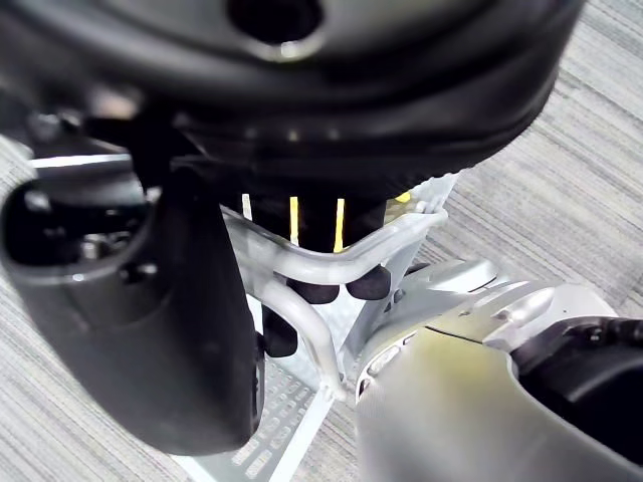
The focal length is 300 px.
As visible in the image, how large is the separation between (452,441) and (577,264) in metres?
0.67

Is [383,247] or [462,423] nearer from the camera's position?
[462,423]

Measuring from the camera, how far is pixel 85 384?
0.06 meters

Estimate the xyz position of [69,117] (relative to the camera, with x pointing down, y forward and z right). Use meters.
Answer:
(-0.019, 0.045, -0.038)

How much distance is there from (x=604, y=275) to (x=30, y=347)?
1088 mm

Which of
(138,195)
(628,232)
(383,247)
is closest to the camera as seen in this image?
(138,195)

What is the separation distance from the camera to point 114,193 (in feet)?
0.15

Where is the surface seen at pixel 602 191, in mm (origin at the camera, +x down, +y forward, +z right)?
(-101, 566, 517)

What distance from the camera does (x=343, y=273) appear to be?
9.3cm

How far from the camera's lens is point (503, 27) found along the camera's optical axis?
0.145 ft

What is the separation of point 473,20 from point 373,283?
89 millimetres

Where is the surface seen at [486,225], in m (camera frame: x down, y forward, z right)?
(-0.039, 0.603, 0.317)

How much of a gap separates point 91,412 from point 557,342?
0.73 meters

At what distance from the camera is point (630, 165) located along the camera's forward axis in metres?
0.56

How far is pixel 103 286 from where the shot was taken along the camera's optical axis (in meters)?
0.04

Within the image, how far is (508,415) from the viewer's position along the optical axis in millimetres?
63

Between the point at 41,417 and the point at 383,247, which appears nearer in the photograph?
the point at 383,247

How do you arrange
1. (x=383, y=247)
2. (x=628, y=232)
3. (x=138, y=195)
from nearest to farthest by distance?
(x=138, y=195) < (x=383, y=247) < (x=628, y=232)

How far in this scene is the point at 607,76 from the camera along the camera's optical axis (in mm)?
560

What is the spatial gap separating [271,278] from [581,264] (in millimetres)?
695

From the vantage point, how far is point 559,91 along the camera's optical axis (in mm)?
576

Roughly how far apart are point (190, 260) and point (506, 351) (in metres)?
0.09
